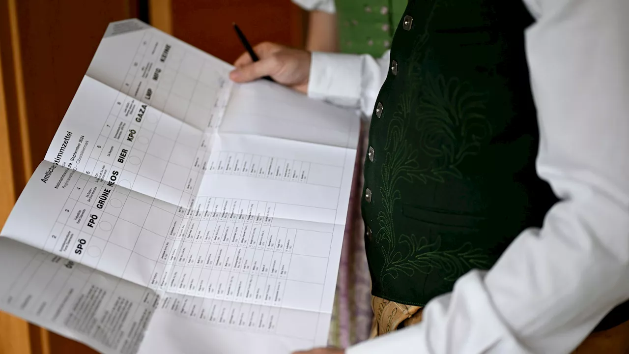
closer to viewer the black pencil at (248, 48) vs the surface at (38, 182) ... The surface at (38, 182)
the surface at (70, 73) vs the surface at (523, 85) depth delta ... 5.9 inches
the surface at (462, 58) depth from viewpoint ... 30.4 inches
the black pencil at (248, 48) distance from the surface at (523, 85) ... 18.1 inches
